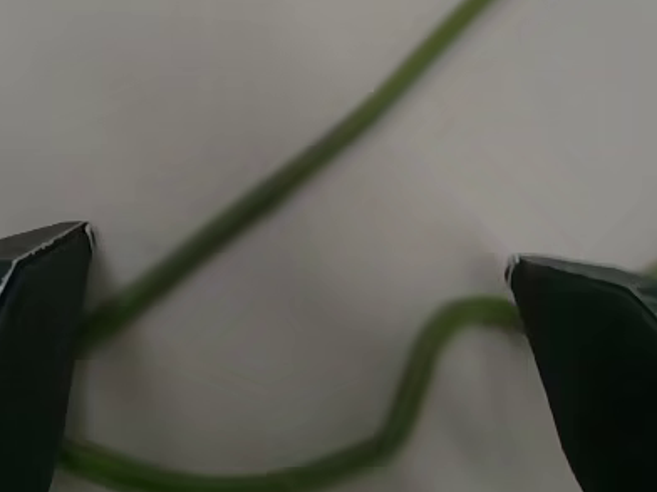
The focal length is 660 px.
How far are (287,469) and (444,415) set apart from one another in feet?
0.085

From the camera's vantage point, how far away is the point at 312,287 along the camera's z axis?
0.104 m

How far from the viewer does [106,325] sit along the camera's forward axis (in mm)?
93

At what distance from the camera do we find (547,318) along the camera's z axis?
9.5 centimetres

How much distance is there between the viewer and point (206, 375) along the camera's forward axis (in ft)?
0.314

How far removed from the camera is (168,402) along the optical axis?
0.093m

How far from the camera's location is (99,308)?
9.4cm

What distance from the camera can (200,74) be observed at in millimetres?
105

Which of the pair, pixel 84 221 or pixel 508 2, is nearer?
pixel 84 221

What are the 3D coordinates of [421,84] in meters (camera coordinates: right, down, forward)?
(0.016, -0.029, 0.118)

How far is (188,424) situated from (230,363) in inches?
0.41

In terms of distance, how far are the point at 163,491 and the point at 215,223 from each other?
3.9 centimetres

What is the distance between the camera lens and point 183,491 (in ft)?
0.298

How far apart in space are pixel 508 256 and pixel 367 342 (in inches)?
1.18

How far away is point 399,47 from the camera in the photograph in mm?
118

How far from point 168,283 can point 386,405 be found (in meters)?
0.038

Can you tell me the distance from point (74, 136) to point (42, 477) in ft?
0.165

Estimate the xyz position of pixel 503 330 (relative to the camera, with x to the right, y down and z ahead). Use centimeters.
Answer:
(2.8, 1.3, 11.1)

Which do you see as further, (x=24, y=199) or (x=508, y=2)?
(x=508, y=2)

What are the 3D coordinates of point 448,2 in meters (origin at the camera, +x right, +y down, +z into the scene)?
(0.022, -0.045, 0.123)
